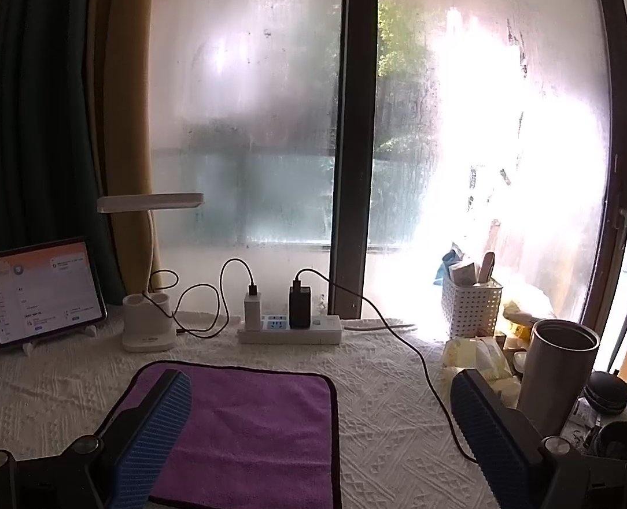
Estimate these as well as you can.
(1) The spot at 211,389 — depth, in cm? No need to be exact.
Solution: It's 48cm away.
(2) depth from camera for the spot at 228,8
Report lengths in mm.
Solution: Looks like 681mm.
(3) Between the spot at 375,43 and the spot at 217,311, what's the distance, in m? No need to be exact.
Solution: They're about 0.70m apart.
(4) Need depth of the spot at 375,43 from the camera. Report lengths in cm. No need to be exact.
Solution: It's 68cm away.
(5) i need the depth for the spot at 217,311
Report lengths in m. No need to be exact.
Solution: That's 0.79m.
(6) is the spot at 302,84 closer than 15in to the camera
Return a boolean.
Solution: false
